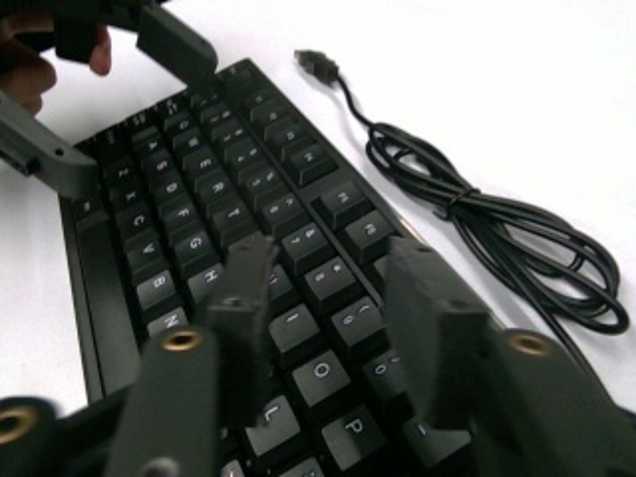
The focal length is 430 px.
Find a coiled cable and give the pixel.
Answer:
(499,239)

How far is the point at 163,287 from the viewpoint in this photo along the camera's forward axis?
160 mm

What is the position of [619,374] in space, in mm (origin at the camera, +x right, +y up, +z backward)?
(89, -41, -135)

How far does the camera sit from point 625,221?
6.64 inches

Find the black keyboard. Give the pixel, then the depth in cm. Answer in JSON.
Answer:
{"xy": [193, 209], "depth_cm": 18.2}

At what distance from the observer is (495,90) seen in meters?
0.227

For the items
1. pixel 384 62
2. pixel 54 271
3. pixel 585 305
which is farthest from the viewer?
pixel 384 62

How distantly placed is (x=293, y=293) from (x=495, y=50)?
0.192 metres

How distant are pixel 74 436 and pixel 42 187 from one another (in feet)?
0.749

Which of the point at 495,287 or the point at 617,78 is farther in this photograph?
the point at 617,78

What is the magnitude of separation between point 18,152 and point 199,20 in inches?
9.63

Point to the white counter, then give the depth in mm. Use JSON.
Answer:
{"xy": [561, 88], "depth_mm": 220}

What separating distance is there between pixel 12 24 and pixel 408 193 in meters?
0.196

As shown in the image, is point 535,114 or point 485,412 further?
point 535,114

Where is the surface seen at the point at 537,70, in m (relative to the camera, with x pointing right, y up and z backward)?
(0.113, 0.087, -0.231)

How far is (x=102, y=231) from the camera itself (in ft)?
0.611

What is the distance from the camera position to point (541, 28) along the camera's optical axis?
0.252 meters

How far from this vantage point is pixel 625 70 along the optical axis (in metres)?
0.220

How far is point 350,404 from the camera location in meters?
0.124

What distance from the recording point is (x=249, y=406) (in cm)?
7.6
